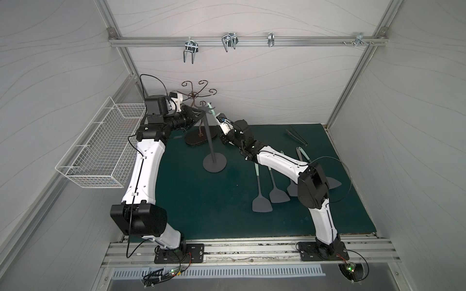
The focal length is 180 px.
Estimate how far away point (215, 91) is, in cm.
93.5
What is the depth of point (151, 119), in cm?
55.8
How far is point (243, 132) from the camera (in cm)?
65.4
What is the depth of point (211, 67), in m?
0.933
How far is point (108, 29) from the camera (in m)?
0.769
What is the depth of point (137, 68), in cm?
94.0
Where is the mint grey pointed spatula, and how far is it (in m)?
(300, 149), 1.112 m
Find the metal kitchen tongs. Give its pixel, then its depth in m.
(306, 143), 1.143 m
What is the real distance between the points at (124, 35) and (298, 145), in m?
1.106
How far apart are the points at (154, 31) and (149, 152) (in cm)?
63.1
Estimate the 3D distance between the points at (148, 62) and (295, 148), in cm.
96.2
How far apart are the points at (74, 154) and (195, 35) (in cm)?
67.6
